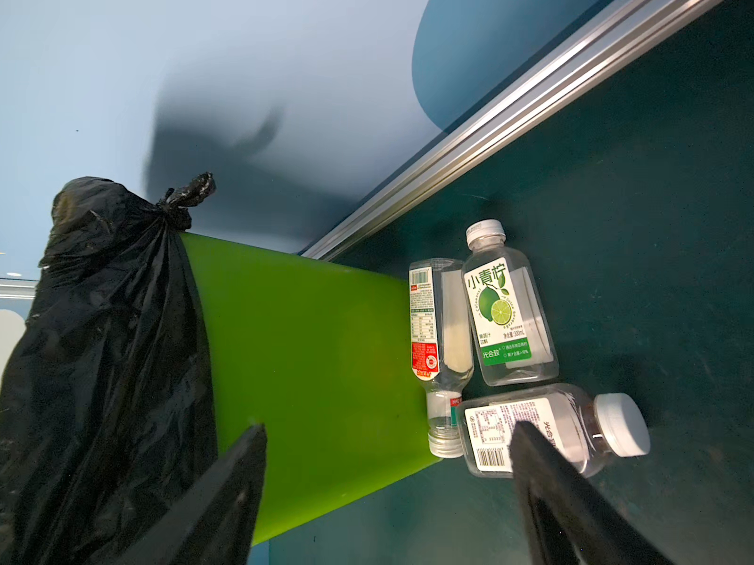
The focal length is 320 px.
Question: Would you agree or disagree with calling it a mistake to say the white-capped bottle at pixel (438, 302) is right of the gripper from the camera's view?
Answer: disagree

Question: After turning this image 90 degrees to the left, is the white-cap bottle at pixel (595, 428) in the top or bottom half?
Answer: top

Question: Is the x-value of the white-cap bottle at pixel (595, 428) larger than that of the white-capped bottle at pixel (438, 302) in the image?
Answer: yes

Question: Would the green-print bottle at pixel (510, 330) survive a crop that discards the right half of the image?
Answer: no

